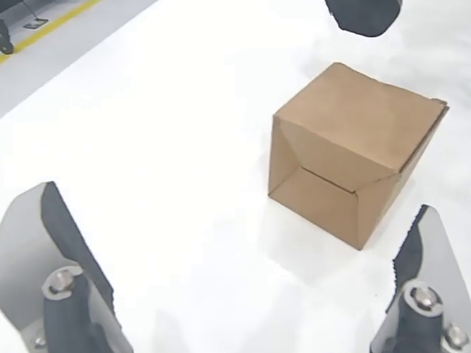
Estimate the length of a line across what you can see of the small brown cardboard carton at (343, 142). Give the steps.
Actual size ≈ 10.8 cm
Endpoints: (300, 216), (379, 81)
Size in the image = sqrt((379 - 300)^2 + (216 - 81)^2) = 156 px
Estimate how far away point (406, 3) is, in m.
0.505
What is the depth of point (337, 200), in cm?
21.6
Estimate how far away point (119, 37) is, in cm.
43.7
